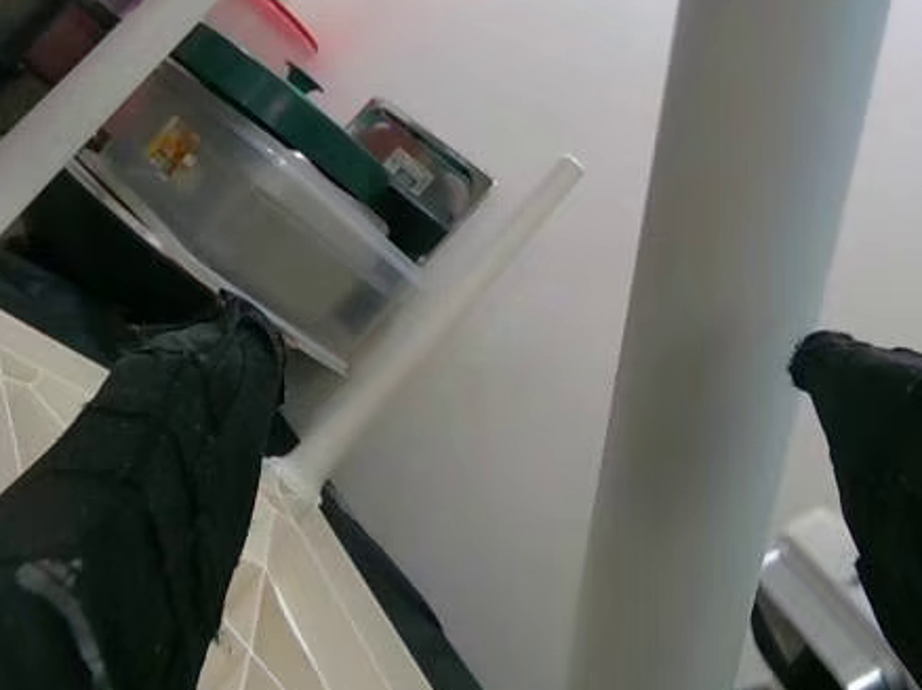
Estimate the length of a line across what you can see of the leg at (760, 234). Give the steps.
Real span ≈ 2.4 cm
Edge pixels: (645, 211), (833, 249)
Span in pixels = √((833 - 645)² + (249 - 211)²) = 192 px
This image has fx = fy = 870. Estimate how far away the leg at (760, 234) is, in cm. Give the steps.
Depth = focal length · real span / span in pixels = 870 · 2.4 / 192 = 10.9 cm
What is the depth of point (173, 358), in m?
0.081
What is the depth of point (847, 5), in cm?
9.9
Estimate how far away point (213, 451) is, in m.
0.080
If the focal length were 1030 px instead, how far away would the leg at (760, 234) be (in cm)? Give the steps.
Depth = focal length · real span / span in pixels = 1030 · 2.4 / 192 = 12.9 cm
